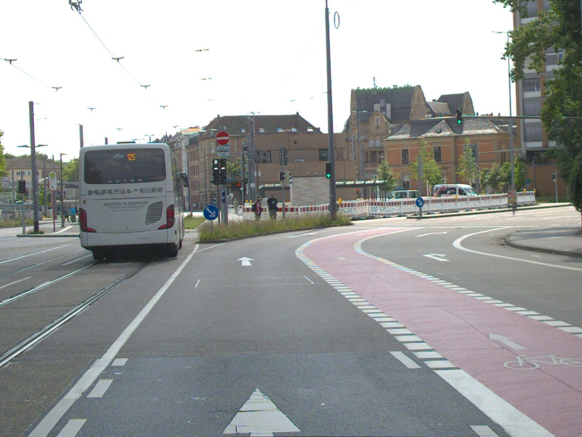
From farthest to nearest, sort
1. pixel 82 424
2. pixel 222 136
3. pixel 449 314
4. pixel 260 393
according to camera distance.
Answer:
1. pixel 222 136
2. pixel 449 314
3. pixel 260 393
4. pixel 82 424

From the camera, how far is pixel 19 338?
1445 cm

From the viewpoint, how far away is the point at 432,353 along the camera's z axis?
12.1m

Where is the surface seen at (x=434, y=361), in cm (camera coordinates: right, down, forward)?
(132, 130, 1142)

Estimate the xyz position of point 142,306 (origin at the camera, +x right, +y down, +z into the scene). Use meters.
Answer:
(-2.21, 1.31, 18.62)

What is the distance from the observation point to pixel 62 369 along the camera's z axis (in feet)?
38.0

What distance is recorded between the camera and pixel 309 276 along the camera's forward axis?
25.5 metres

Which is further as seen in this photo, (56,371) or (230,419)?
(56,371)

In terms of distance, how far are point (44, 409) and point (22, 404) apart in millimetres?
359

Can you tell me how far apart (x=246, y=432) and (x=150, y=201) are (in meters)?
25.6

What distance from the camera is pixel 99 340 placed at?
14.1 metres

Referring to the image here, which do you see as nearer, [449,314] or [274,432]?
[274,432]

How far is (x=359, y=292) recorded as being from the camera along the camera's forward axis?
2006cm

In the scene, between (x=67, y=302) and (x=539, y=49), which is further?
(x=539, y=49)

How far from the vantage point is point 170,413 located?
8.93 metres

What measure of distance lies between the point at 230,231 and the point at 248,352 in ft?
114

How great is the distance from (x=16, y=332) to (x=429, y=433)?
28.2 feet

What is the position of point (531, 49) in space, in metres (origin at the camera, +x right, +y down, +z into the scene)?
(11.21, -7.83, 57.86)

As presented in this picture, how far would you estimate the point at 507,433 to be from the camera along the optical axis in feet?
26.0

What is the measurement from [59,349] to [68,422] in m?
4.76

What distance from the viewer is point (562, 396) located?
9.20 metres

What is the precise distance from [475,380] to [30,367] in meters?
4.27

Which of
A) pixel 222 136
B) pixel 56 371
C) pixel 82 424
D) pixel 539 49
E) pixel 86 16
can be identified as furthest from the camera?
pixel 539 49
